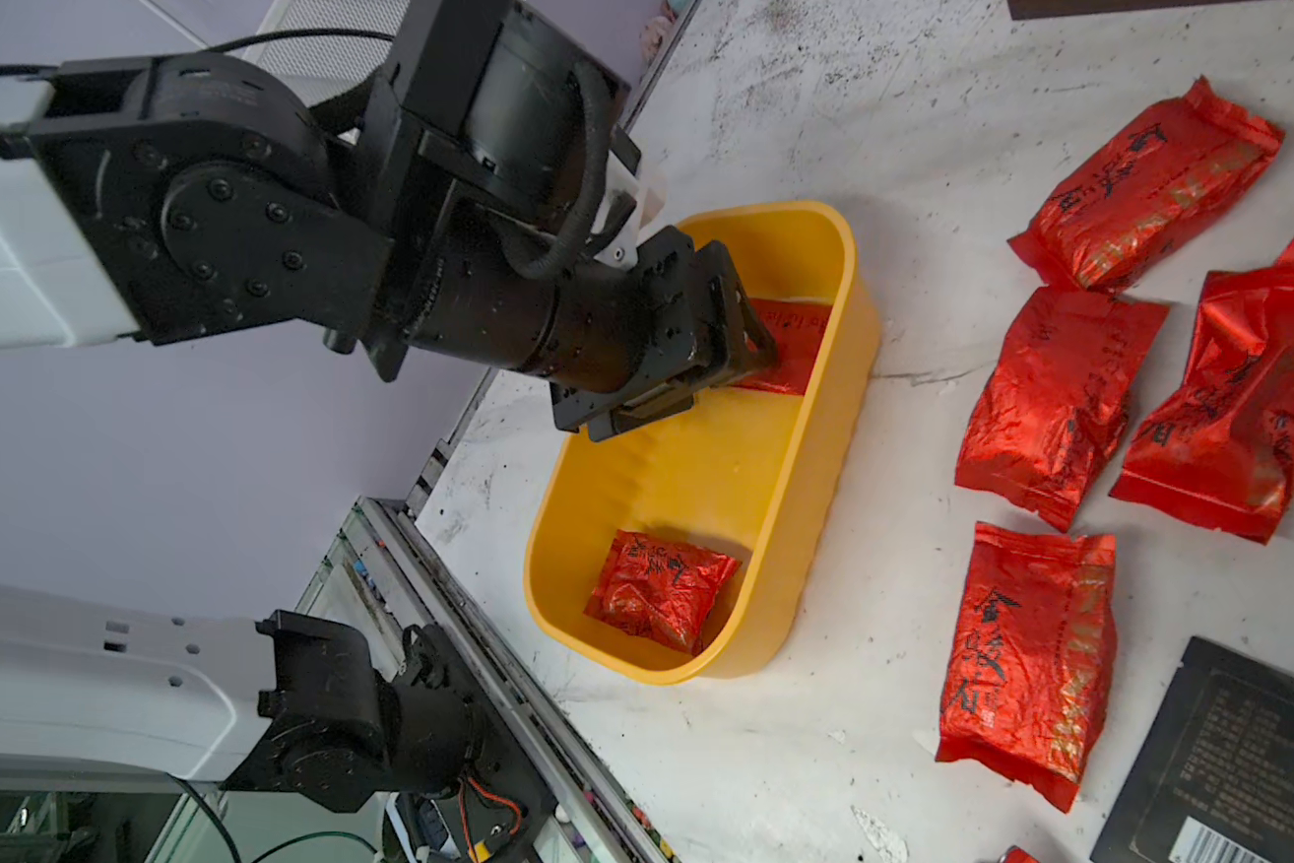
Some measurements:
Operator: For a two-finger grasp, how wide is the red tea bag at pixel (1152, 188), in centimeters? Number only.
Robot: 5.6
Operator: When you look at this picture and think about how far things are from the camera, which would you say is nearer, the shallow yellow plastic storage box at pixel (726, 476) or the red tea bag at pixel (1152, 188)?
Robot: red tea bag
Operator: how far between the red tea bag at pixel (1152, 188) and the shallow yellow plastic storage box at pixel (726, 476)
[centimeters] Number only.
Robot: 24.4
